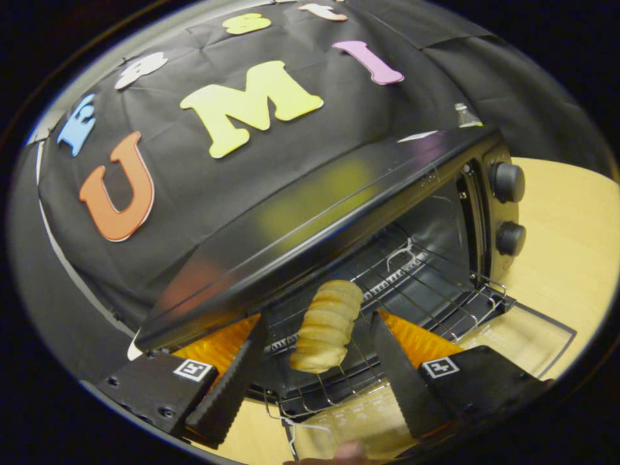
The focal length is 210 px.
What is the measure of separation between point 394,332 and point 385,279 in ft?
0.576

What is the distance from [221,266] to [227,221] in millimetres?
419

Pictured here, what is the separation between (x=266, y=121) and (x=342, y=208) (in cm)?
51.7

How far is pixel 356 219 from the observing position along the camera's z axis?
93 millimetres

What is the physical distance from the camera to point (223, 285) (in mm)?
92

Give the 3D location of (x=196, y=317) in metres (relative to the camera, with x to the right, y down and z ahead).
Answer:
(-0.056, 0.047, 0.085)

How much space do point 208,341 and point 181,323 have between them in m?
0.022

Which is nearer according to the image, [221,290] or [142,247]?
[221,290]

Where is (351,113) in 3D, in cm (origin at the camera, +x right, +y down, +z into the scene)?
(11.5, -39.4, 50.7)

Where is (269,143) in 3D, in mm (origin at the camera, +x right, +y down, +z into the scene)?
(-105, -265, 495)

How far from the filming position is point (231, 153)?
0.482 metres

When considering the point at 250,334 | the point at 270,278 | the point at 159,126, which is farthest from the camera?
the point at 159,126

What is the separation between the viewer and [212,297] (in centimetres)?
8.7

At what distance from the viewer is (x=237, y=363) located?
0.079 metres

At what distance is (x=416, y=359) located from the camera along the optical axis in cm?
7.5

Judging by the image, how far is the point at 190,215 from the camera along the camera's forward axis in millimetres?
487

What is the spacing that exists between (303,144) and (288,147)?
0.042 m

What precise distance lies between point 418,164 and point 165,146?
0.619 m

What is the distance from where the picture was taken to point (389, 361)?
0.297ft

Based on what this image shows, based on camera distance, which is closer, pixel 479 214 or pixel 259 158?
pixel 479 214

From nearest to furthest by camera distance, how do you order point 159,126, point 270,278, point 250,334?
1. point 270,278
2. point 250,334
3. point 159,126

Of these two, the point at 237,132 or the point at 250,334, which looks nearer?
the point at 250,334

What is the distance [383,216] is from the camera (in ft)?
0.316
